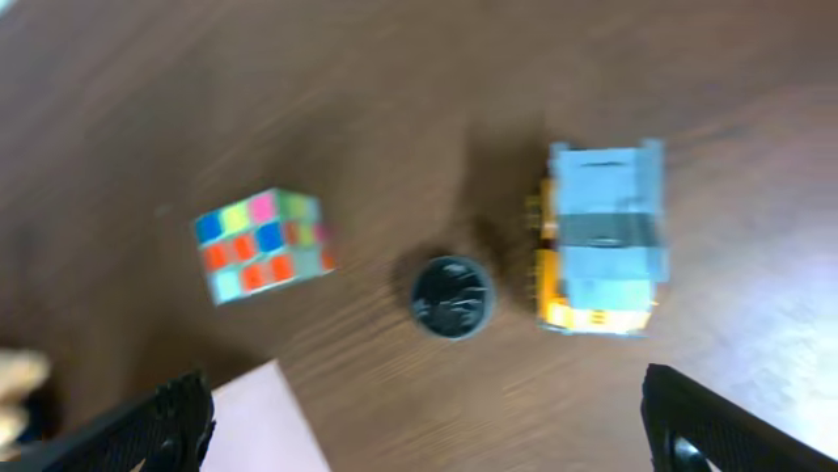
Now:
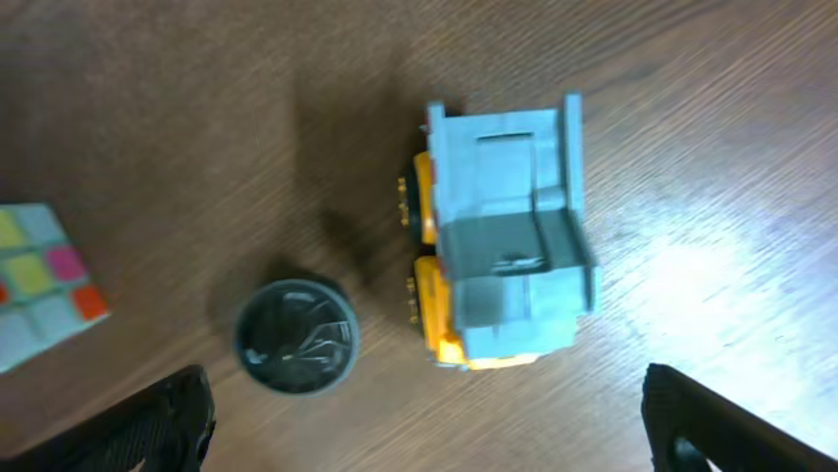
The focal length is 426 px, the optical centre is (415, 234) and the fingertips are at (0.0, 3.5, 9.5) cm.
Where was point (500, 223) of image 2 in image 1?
[595, 218]
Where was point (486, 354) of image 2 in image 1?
[584, 304]
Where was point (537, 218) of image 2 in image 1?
[621, 216]
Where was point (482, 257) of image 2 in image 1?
[581, 235]
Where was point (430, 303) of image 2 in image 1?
[544, 278]
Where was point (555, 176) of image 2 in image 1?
[637, 191]
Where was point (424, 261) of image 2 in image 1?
[542, 250]
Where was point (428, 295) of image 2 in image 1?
[543, 272]
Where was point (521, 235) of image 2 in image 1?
[609, 226]
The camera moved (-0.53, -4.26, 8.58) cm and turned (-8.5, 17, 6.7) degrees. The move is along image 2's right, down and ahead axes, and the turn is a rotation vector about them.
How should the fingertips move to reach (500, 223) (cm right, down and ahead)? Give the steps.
Same point in image 1: (595, 218)
Lens distortion: small
Without the rotation = (595, 218) rotated by (8.5, -17, -6.7) degrees = (455, 144)
Shift in y = 144 − 223 = -79 px
Pixels from centre = 144 − 234 = -90 px
Depth = (focal length × move down − pixels from centre × move ahead) ÷ shift = (426 × (-4.26) − (-90) × 8.58) ÷ (-79) = (-1814.76 − (-772.2)) ÷ (-79) = -1042.56 ÷ (-79) = 13.2 cm
Right of the camera = (x − centre x) × depth ÷ focal length = (500 − 415) × 13.2 ÷ 426 = 2.6 cm
Down from the camera = (y − centre y) × depth ÷ focal length = (223 − 234) × 13.2 ÷ 426 = -0.3 cm
Offset = (right, down, depth) − fingertips = (2.6, -0.3, 13.2) − (0.0, 3.5, 9.5) = (2.6, -3.8, 3.7) cm
Between the fingers? no
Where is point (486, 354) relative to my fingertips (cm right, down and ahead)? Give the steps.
Same point in image 1: (584, 304)
Lens distortion: small
Without the rotation = (584, 304) rotated by (8.5, -17, -6.7) degrees = (451, 226)
Shift in y = 226 − 354 = -128 px
Pixels from centre = 226 − 234 = -8 px
Depth = (focal length × move down − pixels from centre × move ahead) ÷ shift = (426 × (-4.26) − (-8) × 8.58) ÷ (-128) = (-1814.76 − (-68.64)) ÷ (-128) = -1746.12 ÷ (-128) = 13.6 cm
Right of the camera = (x − centre x) × depth ÷ focal length = (486 − 415) × 13.6 ÷ 426 = 2.3 cm
Down from the camera = (y − centre y) × depth ÷ focal length = (354 − 234) × 13.6 ÷ 426 = 3.8 cm
Offset = (right, down, depth) − fingertips = (2.3, 3.8, 13.6) − (0.0, 3.5, 9.5) = (2.3, 0.3, 4.1) cm
Between the fingers? no
